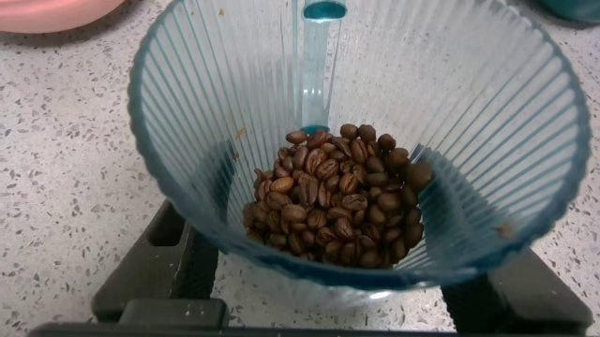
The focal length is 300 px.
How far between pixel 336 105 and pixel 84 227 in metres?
0.14

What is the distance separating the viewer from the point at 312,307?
0.14m

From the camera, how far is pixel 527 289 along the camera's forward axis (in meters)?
0.07

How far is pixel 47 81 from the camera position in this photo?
0.582 ft

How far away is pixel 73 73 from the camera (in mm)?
181

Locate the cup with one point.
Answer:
(187, 122)

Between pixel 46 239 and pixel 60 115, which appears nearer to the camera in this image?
pixel 46 239

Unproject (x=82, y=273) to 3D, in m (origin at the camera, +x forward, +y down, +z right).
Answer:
(0.139, 0.049, -0.098)

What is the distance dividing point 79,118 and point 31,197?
1.89 inches

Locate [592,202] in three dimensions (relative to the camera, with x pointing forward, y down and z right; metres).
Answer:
(0.175, 0.021, 0.175)

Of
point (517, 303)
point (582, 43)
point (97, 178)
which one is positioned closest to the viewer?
point (517, 303)

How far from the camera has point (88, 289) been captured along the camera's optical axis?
136 millimetres

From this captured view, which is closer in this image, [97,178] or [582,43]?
[97,178]

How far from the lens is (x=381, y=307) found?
0.14 meters

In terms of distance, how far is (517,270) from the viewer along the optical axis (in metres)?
0.07

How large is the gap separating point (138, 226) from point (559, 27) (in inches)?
12.72

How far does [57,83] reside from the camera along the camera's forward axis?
0.18m
